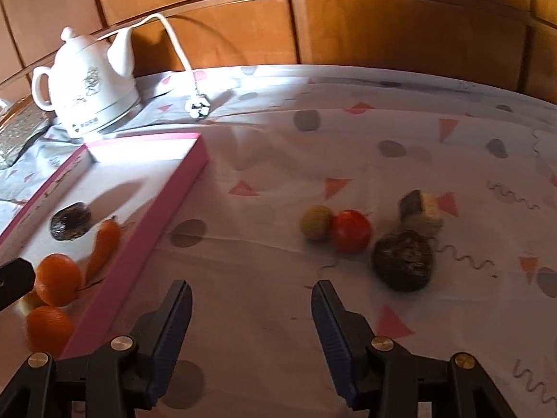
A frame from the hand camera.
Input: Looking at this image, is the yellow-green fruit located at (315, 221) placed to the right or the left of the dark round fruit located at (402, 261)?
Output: Left.
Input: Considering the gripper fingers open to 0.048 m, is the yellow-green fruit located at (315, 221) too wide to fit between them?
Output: No.
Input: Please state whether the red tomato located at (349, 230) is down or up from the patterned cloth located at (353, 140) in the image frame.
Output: Down.
